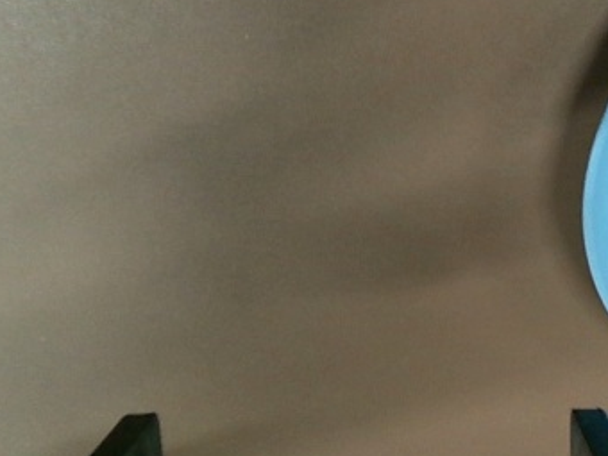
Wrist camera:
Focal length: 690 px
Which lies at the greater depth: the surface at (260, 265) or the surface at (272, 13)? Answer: The surface at (260, 265), I'd say.
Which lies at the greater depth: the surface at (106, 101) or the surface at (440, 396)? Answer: The surface at (440, 396), I'd say.
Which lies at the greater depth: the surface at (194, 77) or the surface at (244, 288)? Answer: The surface at (244, 288), I'd say.
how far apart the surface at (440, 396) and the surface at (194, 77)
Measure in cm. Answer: 16.6 centimetres
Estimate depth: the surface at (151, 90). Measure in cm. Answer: Approximately 24.0 centimetres.
